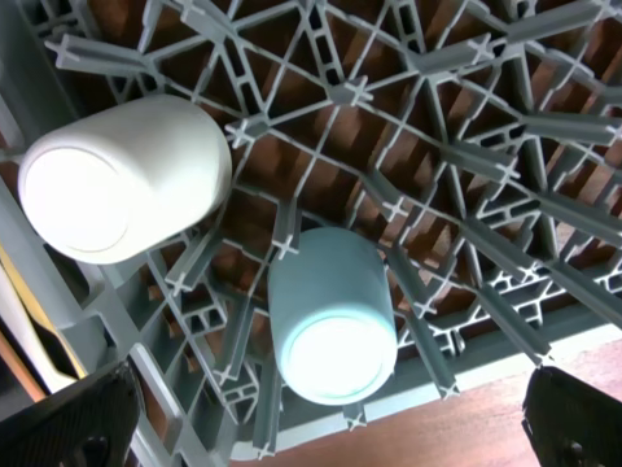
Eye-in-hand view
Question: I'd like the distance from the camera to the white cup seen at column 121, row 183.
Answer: Approximately 16.7 cm.

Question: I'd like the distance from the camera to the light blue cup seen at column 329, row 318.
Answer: Approximately 19.6 cm.

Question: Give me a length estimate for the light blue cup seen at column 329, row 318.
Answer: Approximately 10.0 cm.

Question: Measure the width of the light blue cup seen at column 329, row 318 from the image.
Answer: Approximately 6.2 cm.

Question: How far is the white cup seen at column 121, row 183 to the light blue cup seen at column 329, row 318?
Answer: Approximately 10.6 cm.

